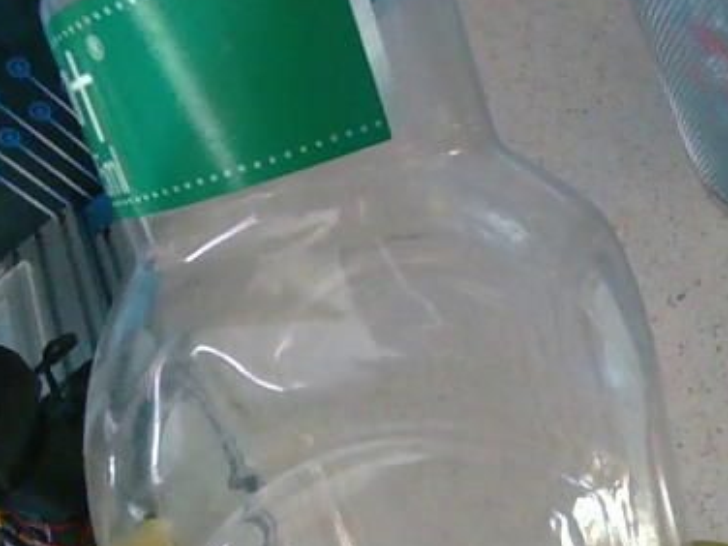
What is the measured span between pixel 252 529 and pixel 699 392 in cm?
35.0

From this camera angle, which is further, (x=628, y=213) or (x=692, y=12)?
(x=628, y=213)

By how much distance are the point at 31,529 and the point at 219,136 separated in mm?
528

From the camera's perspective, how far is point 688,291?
40.0 centimetres

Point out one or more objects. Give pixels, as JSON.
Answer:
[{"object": "green-labelled bottle", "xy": [386, 376]}]

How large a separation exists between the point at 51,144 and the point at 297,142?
728mm

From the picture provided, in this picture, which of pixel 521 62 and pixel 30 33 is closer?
pixel 521 62

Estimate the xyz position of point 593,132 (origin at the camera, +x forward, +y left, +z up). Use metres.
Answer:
(0.491, -0.152, 0.093)

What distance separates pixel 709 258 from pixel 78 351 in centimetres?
49.8

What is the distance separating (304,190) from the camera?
8.2cm

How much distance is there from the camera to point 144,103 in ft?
0.26

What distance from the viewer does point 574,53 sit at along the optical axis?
53.8 cm

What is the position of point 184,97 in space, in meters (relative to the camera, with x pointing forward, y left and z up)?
(0.078, 0.018, 0.017)

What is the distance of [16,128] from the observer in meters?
0.72

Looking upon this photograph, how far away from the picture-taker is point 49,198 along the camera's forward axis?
773 millimetres

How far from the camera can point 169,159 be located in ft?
0.26

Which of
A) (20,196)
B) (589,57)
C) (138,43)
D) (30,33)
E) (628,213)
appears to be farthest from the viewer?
(20,196)

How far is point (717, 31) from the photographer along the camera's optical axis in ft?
0.91
